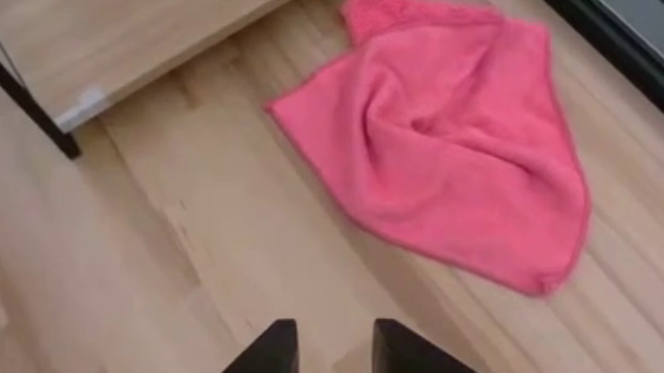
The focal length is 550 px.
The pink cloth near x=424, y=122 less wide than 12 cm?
No.
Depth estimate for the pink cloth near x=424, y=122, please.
43.4 cm.
